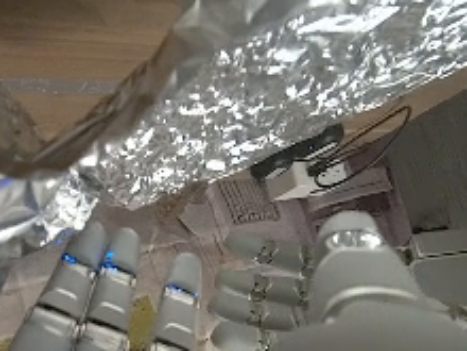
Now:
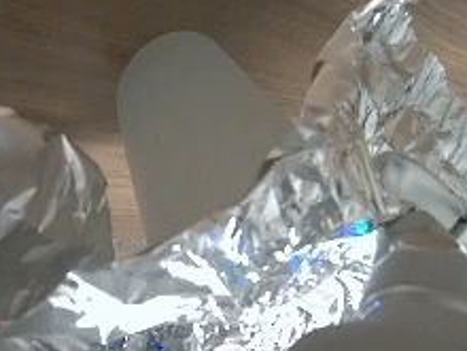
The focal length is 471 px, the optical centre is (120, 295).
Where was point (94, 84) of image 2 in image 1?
out of view
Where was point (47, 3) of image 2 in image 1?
out of view
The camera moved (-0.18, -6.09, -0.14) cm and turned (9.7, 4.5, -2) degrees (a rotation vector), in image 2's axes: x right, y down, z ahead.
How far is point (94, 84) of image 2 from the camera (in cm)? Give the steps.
In image 1: out of view, so can't triangulate
Depth by eye ≈ 27.9 cm
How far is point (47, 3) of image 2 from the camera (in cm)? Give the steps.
In image 1: out of view, so can't triangulate
Depth by eye ≈ 22.2 cm
